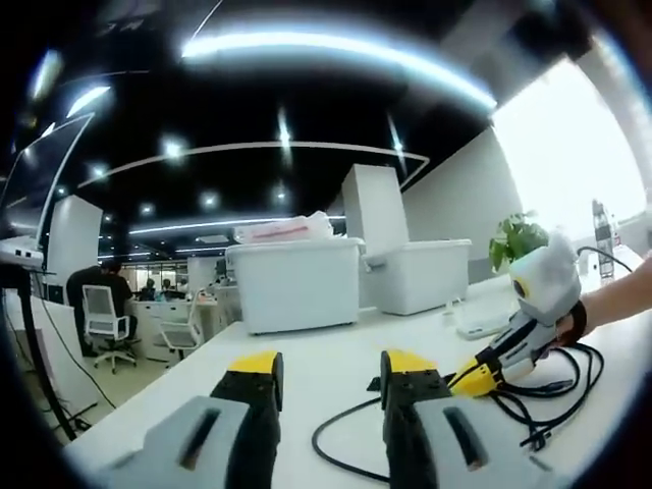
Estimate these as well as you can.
What's the camera's distance to the spot at (331, 82), in feet? Roughly is fine.
about 6 ft
Is the spot at (318, 427) nearer the camera than the spot at (506, 176) is? (yes/no)
yes
Looking at this photo, is the spot at (378, 215) or the spot at (198, 195) farther from where the picture was taken?
the spot at (198, 195)
At what distance from the camera does the spot at (272, 126) appear, in feet? Roughly is fine.
about 8 ft
what is distance of the spot at (469, 116) to the camera
(Unit: feet) Roughly is fine.
about 7 ft
For the log: distance between the spot at (272, 126) and the spot at (506, 176), in feet? Roughly is fine.
about 10 ft
Q: distance between the spot at (198, 195) and the spot at (318, 427), in feet? Roughly is fine.
about 15 ft
